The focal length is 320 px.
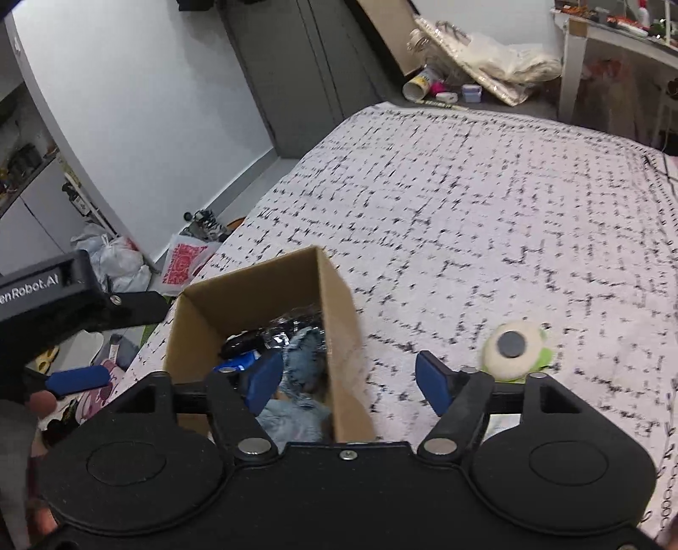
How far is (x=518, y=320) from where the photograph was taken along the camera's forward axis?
0.262 metres

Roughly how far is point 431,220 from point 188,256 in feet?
3.256

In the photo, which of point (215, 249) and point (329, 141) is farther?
point (215, 249)

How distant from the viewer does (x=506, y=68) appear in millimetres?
577

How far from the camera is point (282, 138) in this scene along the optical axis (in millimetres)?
1575

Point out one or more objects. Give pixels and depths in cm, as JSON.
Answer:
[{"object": "one-eyed green-and-white plush toy", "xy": [515, 348], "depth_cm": 21.8}]

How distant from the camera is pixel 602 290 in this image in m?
0.238

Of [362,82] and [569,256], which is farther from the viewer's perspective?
[362,82]

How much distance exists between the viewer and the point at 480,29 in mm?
711

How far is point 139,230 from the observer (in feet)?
3.672

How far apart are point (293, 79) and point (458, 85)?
0.878 meters

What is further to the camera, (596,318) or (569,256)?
(569,256)

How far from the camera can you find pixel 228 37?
112.4 centimetres

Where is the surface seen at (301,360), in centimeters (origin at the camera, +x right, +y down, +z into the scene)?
(-3.6, 6.2, 23.6)

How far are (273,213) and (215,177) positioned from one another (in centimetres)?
112.6

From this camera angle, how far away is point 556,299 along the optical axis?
259mm

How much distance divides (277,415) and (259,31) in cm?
152.7

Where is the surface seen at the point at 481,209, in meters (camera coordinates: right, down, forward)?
(0.166, -0.087, 0.365)
